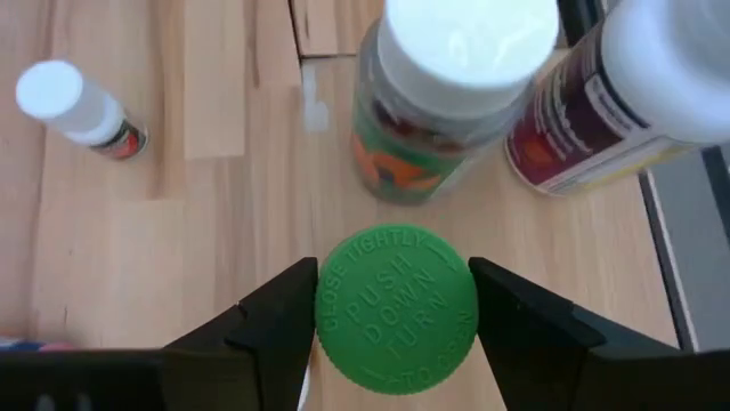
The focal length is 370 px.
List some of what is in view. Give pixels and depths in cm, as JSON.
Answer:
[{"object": "dark red label", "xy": [622, 98], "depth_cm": 12.7}, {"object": "small white vial", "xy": [81, 107], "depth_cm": 19.2}, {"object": "green bottle", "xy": [396, 309], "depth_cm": 9.3}]

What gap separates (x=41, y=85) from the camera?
188 mm

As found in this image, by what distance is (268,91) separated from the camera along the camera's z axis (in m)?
0.265

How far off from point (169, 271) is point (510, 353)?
21.9 centimetres

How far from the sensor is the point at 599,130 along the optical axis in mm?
142

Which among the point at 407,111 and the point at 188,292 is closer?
the point at 407,111

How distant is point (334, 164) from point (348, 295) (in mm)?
126

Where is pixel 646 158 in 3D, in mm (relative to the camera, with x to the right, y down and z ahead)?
(111, -19, 143)

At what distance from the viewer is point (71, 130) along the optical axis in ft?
0.663

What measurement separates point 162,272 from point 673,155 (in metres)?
0.271

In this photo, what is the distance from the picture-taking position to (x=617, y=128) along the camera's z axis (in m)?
0.135

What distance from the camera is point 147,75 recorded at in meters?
0.264

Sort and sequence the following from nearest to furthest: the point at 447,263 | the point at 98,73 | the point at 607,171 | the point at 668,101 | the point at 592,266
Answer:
the point at 447,263 < the point at 668,101 < the point at 607,171 < the point at 592,266 < the point at 98,73

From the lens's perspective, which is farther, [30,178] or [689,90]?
[30,178]

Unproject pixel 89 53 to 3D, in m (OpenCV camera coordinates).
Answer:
(-0.198, -0.112, 0.266)

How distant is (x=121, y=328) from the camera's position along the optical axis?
8.92 inches

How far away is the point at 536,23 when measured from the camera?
0.327ft

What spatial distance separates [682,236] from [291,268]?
0.305 m
